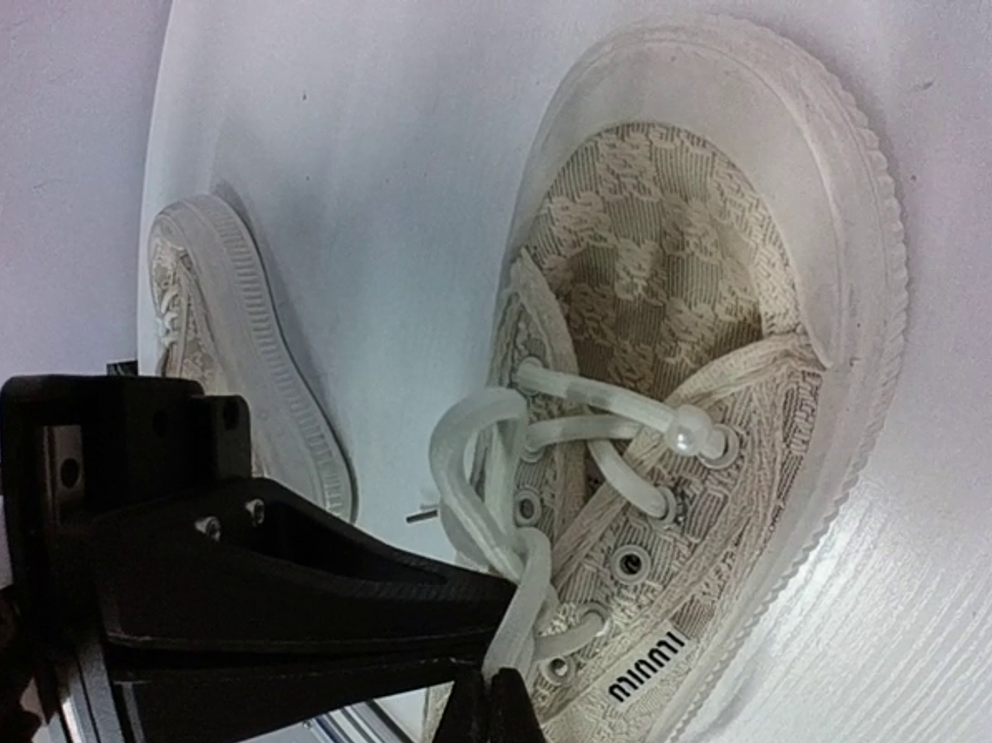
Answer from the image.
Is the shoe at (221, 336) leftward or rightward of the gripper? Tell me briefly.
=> In this image, the shoe at (221, 336) sits on the gripper's left.
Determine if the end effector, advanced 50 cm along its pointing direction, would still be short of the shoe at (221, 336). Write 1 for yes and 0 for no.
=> 0
